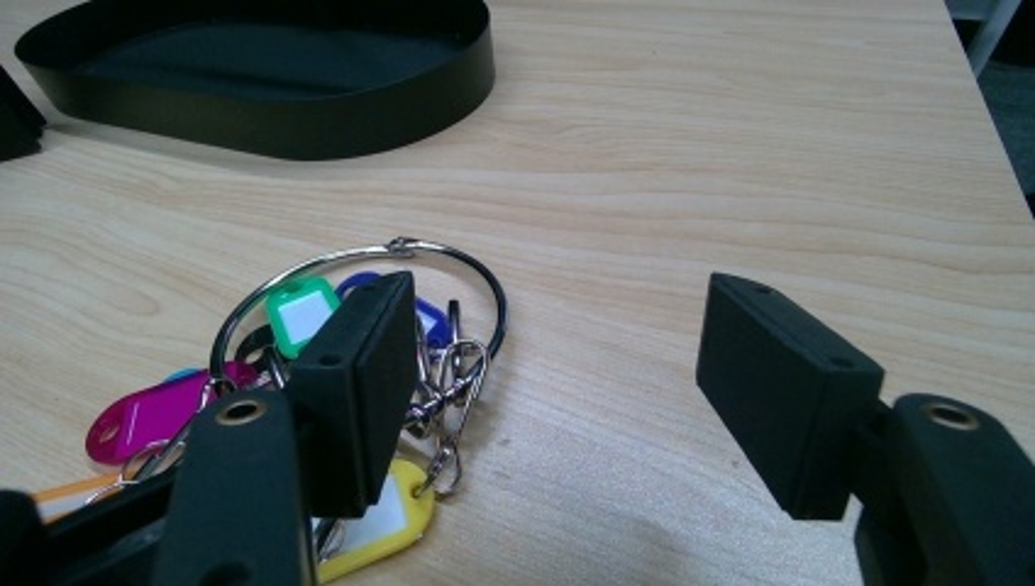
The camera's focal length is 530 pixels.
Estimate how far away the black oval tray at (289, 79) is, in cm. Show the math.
Actual size ≈ 24.3 cm
Edge pixels: (37, 79), (491, 79)
Size in the image = 491 - 37 = 454 px
Depth = focal length * actual size / size in the image = 530 * 24.3 / 454 = 28.4 cm
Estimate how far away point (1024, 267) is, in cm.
17.1
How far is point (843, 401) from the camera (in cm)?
6.9
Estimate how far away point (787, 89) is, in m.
0.265
